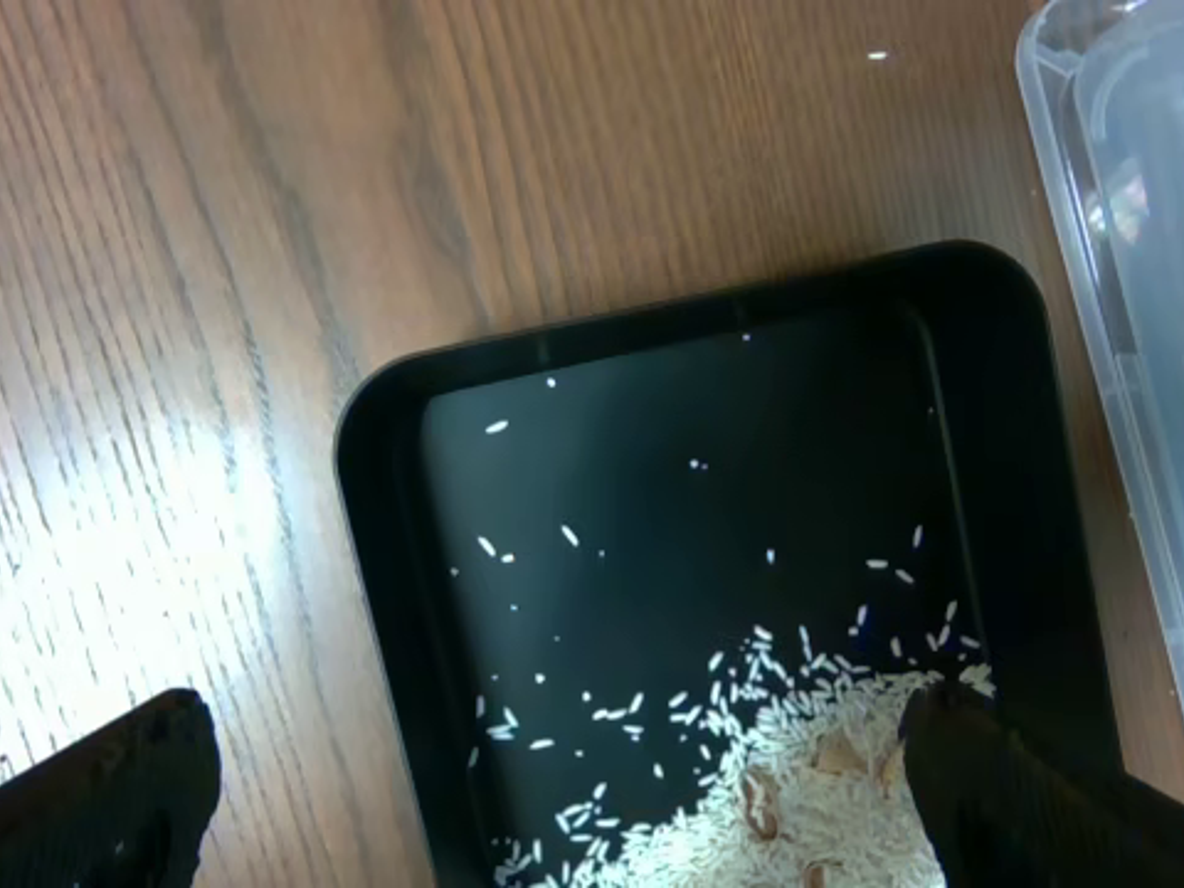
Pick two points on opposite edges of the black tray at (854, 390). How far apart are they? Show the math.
Physical span ≈ 19.1 cm
Opposite edges: (375, 624), (1074, 498)
Span in the image = √((1074 - 375)² + (624 - 498)²) = 710 px
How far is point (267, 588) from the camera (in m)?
0.232
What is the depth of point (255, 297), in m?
0.228
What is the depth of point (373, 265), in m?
0.231
